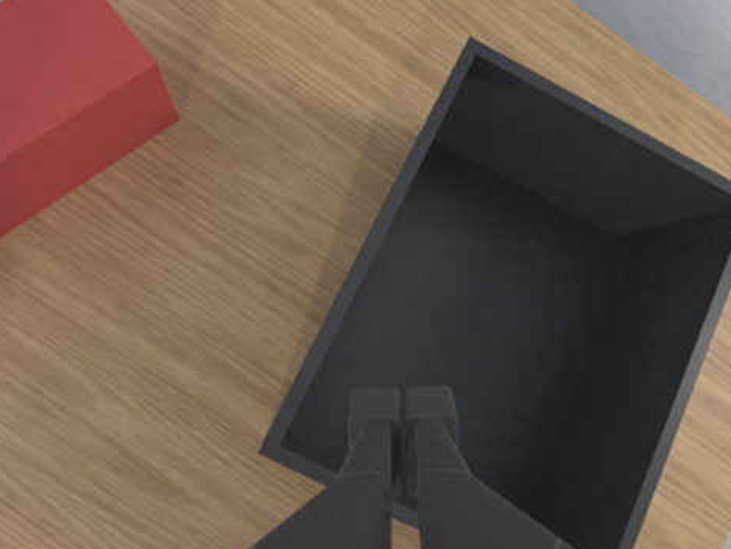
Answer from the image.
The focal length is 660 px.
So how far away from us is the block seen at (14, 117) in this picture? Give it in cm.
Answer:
24.0
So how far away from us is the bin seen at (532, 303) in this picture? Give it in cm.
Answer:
30.5
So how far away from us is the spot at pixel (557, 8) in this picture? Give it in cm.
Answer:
33.7
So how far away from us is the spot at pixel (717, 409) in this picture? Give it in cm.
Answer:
31.0
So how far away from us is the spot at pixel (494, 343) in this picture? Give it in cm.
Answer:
29.9
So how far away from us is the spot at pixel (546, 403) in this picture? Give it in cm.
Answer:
29.7
